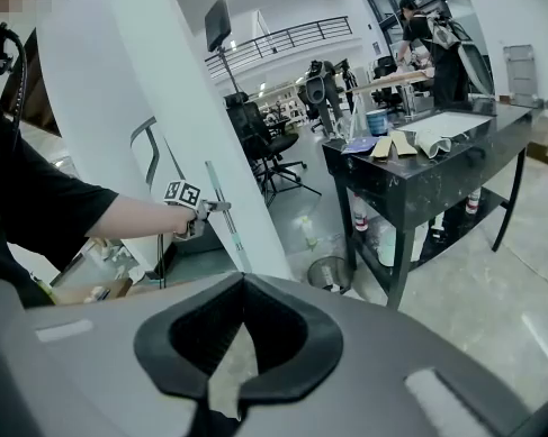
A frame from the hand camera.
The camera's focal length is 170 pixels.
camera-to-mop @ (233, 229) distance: 66.1 centimeters
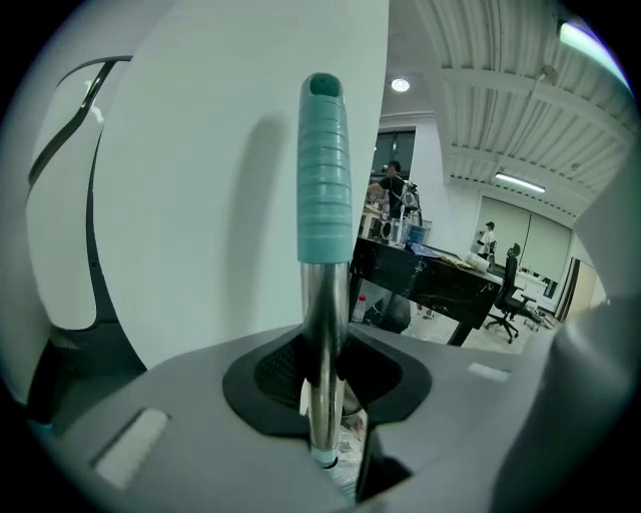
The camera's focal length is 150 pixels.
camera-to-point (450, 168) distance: 286.6 centimeters
